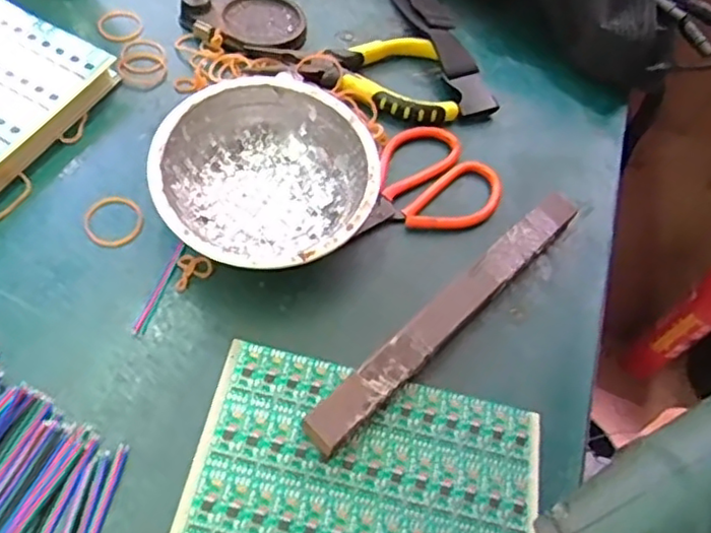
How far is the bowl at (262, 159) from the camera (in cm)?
38.8
